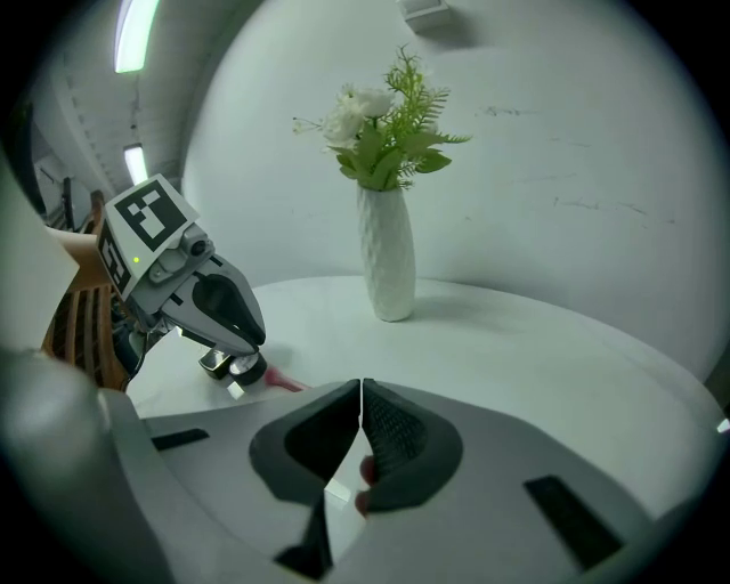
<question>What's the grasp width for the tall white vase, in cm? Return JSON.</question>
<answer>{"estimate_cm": 6.4}</answer>
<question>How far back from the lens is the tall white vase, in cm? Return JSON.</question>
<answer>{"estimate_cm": 19.3}</answer>
